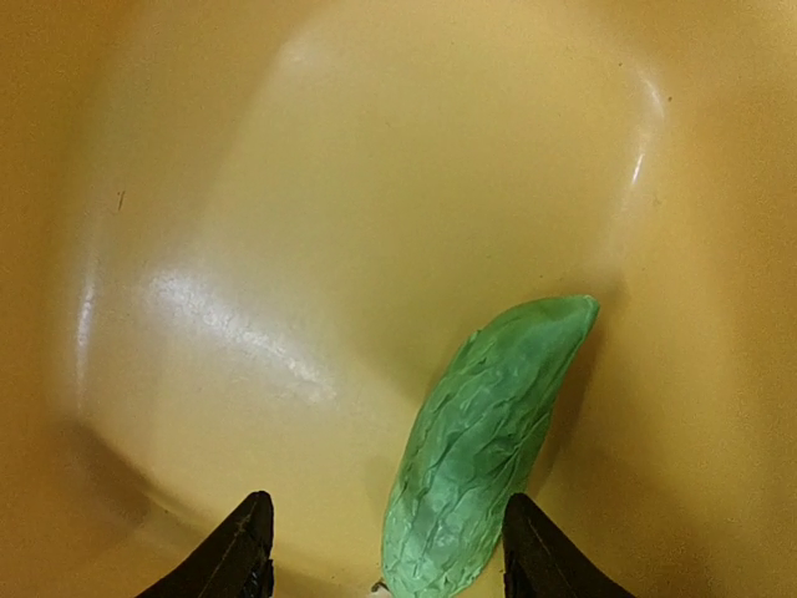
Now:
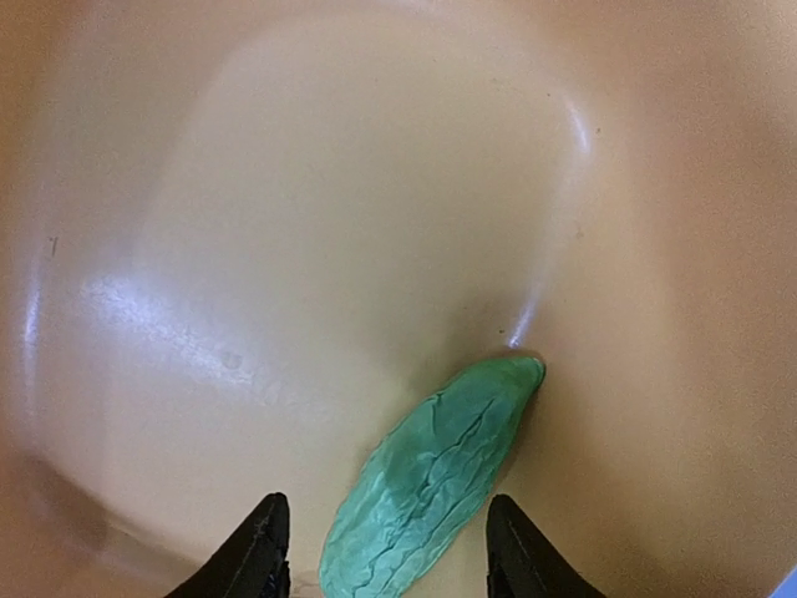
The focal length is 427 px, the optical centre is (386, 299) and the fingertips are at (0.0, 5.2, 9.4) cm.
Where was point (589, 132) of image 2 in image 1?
[661, 100]
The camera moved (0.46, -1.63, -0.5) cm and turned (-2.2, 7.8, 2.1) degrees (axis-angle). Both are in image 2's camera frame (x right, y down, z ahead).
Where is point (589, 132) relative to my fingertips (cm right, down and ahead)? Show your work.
Match in image 1: (661, 100)
Lens distortion: too large to triangulate
Depth ≈ 11.8 cm
Right of the camera ≈ 6.4 cm
Down from the camera ≈ -5.3 cm
Offset = (right, down, depth) - fingertips = (6.4, -5.3, 11.8) - (0.0, 5.2, 9.4) = (6.4, -10.5, 2.4) cm
Would closing now pinch that exact spot? no
